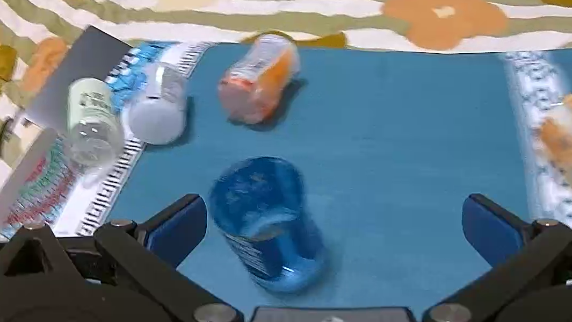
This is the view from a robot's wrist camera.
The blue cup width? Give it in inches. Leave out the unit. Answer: 2.1
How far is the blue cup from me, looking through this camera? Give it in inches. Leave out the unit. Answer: 11.3
